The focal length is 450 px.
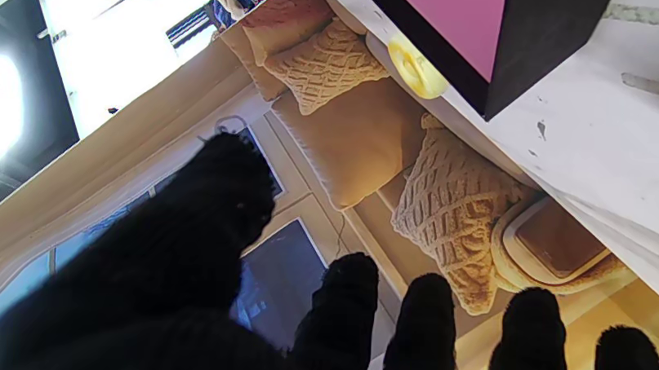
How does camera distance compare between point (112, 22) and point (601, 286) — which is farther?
point (112, 22)

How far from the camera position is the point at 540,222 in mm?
532

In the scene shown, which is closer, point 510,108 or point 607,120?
point 607,120

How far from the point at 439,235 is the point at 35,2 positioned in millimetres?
4911

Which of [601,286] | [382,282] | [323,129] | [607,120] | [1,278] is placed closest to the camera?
[607,120]

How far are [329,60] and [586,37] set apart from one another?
70.6 cm

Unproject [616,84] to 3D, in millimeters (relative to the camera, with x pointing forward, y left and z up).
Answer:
(238, -165, 58)

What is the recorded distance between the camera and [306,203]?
0.715 meters

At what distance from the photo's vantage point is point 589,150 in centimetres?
31.3

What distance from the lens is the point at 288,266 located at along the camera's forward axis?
66.9cm

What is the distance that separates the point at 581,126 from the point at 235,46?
819 mm

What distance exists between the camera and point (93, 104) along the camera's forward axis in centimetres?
419.7

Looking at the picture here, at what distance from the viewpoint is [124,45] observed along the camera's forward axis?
4.200 metres

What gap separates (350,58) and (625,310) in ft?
2.083

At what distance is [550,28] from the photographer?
17.3 centimetres

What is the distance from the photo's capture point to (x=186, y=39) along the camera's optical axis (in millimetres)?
4285

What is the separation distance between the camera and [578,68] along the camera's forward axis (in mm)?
260

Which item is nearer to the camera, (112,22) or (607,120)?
(607,120)

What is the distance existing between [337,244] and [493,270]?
0.230 m

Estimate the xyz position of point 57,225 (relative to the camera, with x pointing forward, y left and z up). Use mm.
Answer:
(965, 542, -82)

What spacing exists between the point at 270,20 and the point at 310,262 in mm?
570

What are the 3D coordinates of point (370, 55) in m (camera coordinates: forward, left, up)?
(0.852, -0.081, 0.248)

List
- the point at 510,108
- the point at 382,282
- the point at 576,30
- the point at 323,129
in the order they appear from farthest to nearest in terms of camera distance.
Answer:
the point at 323,129 > the point at 382,282 > the point at 510,108 > the point at 576,30
